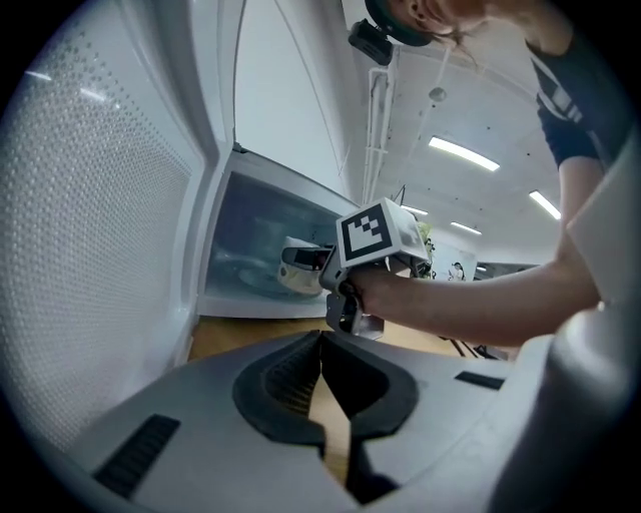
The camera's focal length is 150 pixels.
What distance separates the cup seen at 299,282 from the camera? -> 0.264 m
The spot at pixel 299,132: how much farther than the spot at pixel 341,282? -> 0.816 m
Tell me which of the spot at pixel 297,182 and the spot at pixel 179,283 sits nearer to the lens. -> The spot at pixel 179,283
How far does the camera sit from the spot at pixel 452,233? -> 4.678 m
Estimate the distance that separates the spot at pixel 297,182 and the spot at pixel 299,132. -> 1.148 m
